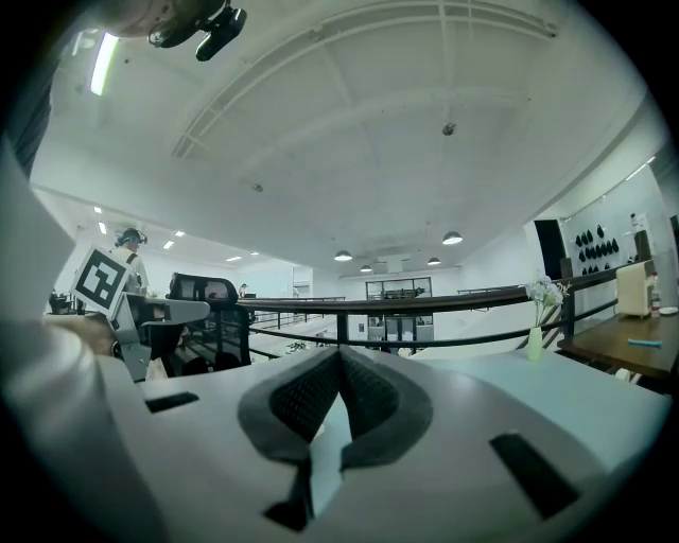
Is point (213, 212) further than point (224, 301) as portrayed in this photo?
Yes

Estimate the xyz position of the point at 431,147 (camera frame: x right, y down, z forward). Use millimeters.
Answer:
(1609, -2138, 2179)

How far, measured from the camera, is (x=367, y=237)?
521.1cm

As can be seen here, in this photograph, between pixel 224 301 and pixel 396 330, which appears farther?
pixel 396 330

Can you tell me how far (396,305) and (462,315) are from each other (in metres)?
6.45

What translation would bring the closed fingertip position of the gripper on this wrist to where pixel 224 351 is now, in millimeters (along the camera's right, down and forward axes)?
(-570, 359, 542)

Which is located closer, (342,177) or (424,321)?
(342,177)

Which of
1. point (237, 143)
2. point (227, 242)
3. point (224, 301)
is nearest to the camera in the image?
point (224, 301)

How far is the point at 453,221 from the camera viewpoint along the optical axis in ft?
13.45

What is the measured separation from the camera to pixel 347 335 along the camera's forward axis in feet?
2.87

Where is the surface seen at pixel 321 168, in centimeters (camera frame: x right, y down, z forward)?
(-33.0, -191.4, 271.1)

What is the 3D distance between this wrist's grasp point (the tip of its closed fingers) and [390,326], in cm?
760.6

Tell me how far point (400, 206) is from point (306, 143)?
2.63 m

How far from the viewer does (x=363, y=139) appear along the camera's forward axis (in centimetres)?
217.2

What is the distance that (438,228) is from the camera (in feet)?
14.88

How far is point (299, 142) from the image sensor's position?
2165mm

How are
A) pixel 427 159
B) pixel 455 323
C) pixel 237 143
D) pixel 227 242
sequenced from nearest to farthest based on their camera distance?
1. pixel 237 143
2. pixel 427 159
3. pixel 227 242
4. pixel 455 323

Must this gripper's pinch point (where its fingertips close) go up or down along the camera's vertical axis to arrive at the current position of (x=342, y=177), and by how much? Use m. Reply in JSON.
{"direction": "up", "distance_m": 1.901}

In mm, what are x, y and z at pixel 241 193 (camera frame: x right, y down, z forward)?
(-2004, -1554, 2790)

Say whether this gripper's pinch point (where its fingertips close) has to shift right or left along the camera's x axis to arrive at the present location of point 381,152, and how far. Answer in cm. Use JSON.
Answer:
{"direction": "right", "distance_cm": 74.1}

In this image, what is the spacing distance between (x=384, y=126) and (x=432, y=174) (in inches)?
57.70

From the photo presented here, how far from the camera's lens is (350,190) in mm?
3274

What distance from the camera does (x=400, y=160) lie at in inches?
99.60

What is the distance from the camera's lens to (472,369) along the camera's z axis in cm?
41.9

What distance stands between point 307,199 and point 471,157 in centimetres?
358.7

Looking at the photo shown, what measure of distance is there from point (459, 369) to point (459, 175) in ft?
12.59

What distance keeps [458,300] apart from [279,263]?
673.9 cm
